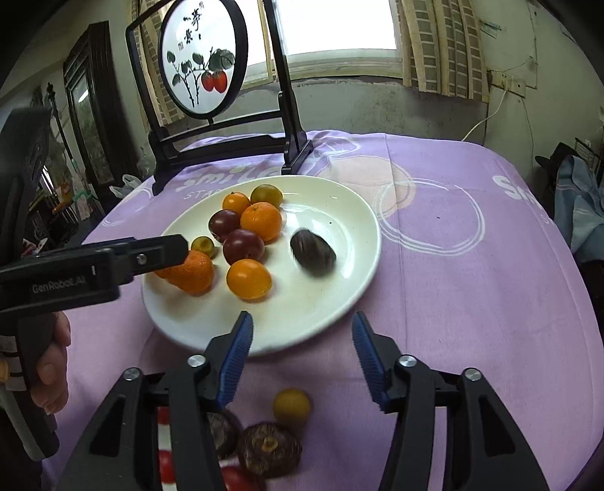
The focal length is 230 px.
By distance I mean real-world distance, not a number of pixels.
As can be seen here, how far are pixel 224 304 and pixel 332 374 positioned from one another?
116mm

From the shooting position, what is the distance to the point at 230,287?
190mm

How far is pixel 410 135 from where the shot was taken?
83.0 centimetres

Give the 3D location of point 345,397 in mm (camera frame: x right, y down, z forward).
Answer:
(30, 99, 142)

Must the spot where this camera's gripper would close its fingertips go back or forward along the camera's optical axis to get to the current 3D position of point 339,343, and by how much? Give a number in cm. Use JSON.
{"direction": "forward", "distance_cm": 4.3}

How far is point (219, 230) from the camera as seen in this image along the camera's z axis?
0.810 feet

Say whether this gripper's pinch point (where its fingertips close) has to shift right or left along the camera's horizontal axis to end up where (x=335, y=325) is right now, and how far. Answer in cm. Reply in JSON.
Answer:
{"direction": "right", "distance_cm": 2.5}

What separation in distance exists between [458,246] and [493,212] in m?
0.103

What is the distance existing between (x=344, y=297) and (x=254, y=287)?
73 mm

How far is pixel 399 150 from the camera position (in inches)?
14.45

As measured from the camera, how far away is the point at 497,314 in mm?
149

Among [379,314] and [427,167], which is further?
[427,167]

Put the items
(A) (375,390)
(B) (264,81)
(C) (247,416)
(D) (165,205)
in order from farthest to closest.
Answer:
(B) (264,81) > (D) (165,205) > (C) (247,416) > (A) (375,390)

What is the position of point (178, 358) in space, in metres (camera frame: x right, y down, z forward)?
(-0.114, 0.092, 0.175)

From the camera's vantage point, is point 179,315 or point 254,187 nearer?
point 179,315

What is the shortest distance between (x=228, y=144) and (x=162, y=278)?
0.324 m

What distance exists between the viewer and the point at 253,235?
0.215 meters

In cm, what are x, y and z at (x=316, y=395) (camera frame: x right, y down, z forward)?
(1.0, 9.9, 14.6)

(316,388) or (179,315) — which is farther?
(179,315)

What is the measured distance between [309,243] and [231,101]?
30.8 centimetres

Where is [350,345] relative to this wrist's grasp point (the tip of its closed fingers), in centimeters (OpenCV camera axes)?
(3.5, 3.2, 4.1)

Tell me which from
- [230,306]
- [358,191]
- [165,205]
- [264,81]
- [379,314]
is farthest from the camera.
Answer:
[264,81]

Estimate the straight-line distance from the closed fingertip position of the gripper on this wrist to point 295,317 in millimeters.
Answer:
59

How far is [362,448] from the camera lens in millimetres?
112

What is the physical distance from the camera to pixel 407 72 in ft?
1.848

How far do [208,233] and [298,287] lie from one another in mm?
157

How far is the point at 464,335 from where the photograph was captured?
5.83 inches
